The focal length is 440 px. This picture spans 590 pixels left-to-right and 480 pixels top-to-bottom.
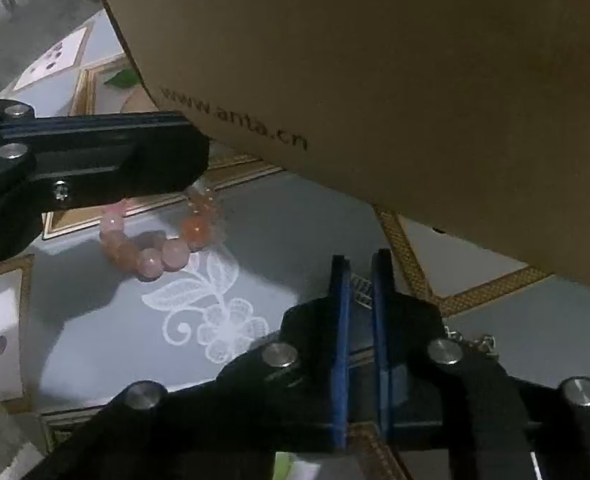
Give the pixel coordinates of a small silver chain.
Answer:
(359, 283)

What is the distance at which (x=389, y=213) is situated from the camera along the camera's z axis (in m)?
0.146

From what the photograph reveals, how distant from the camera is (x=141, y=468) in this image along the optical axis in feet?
0.200

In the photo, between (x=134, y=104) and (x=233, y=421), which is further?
(x=134, y=104)

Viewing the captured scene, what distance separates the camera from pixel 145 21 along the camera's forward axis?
137mm

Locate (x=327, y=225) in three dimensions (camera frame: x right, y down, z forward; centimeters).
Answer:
(1.1, -0.5, 14.8)

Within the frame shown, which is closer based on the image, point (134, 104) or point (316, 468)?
point (316, 468)

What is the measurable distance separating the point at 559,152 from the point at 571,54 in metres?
0.026

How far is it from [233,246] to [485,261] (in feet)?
0.273

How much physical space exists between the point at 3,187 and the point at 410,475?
0.369 feet

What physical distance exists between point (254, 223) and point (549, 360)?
105mm

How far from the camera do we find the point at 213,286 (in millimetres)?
145

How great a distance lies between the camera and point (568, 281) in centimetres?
11.7

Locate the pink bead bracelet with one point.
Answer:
[161, 247]

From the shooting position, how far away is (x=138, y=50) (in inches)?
6.24

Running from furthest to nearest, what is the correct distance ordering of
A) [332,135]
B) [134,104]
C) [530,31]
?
[134,104] > [332,135] > [530,31]

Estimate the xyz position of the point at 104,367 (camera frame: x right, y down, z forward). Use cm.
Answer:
(-6.5, 4.5, 13.7)

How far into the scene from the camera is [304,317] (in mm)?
100

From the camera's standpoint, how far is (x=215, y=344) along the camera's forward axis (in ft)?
0.438
